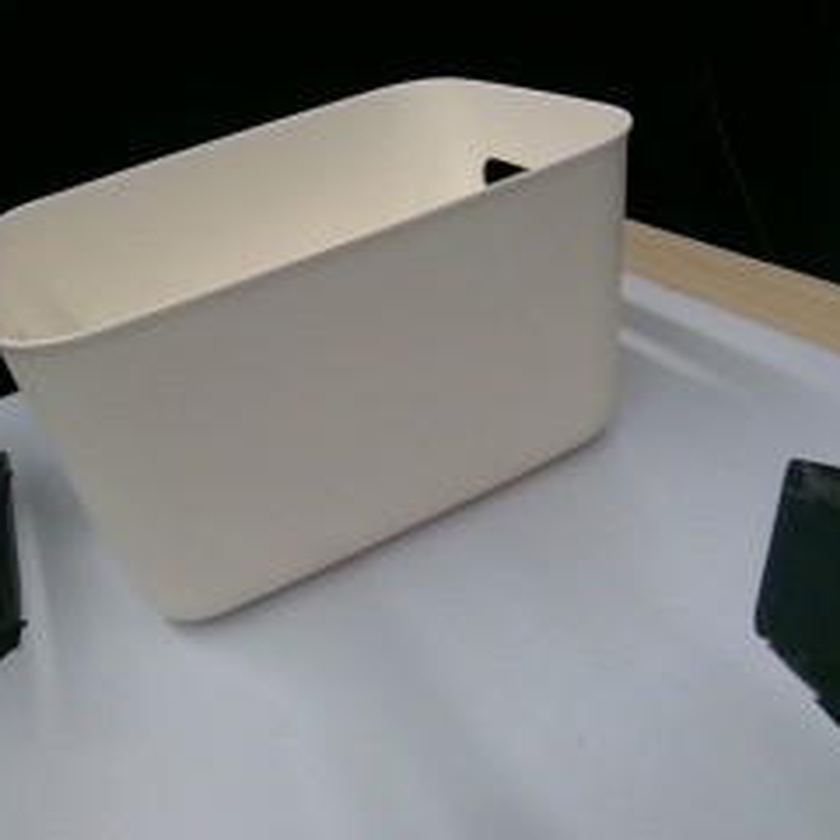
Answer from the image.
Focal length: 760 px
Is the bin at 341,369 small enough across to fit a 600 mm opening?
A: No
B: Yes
B
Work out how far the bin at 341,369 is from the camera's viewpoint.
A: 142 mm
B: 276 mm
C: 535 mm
B
